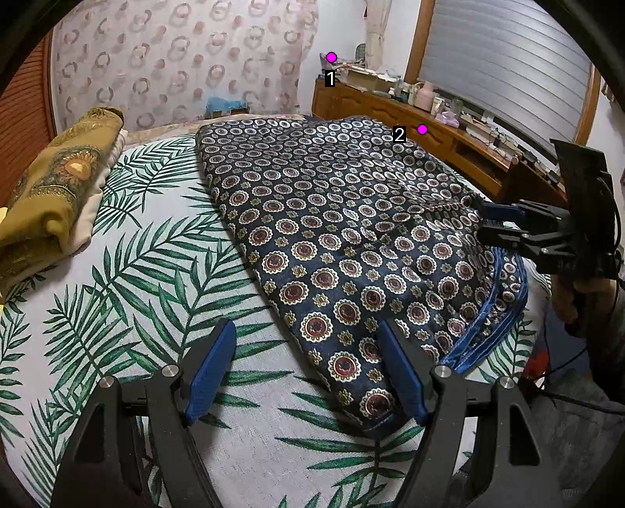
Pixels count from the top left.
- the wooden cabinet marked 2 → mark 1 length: 122.0 centimeters.
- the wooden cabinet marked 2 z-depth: 122.3 centimeters.
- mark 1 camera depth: 160.4 centimeters.
